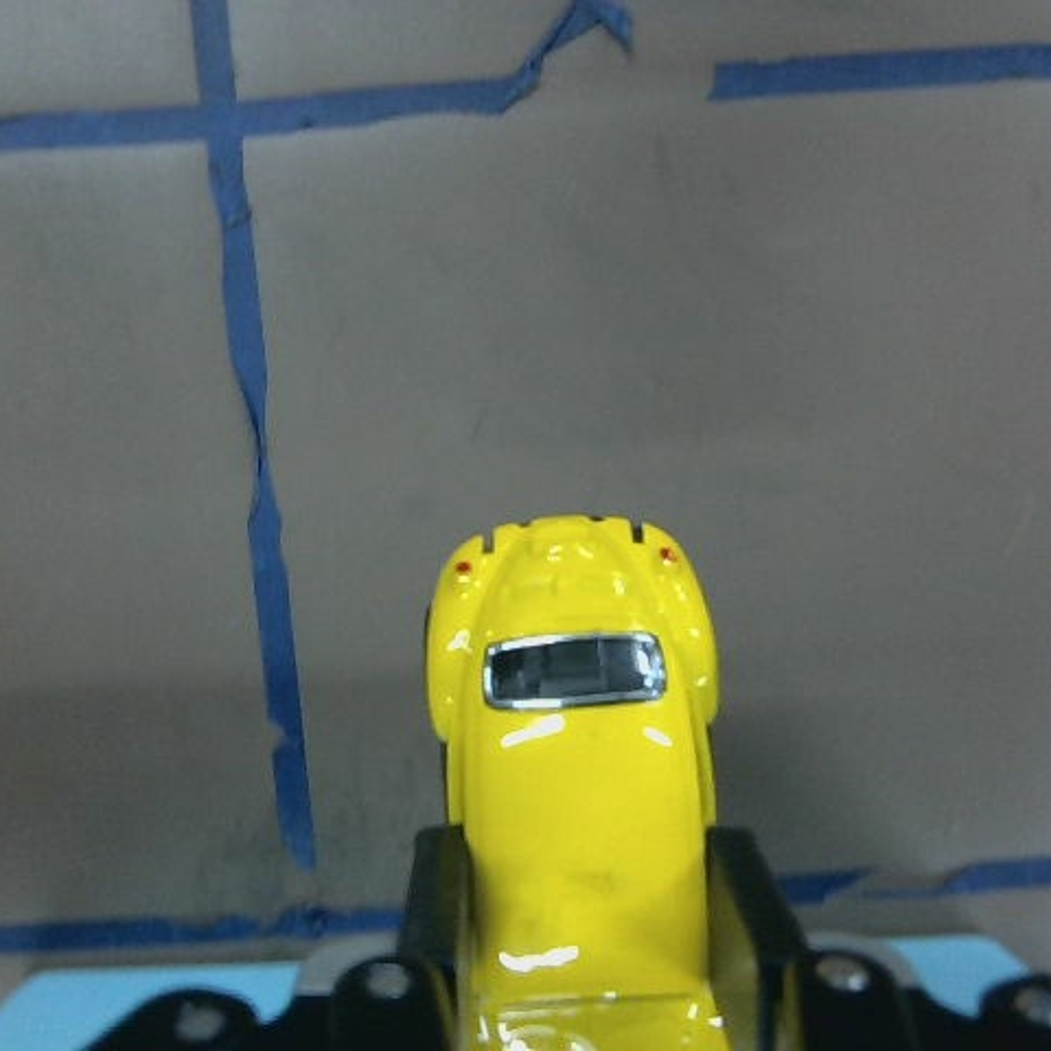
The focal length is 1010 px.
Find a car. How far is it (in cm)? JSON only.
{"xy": [572, 636], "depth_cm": 15.5}
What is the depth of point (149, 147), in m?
0.28
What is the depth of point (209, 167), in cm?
28.3
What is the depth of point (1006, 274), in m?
0.28
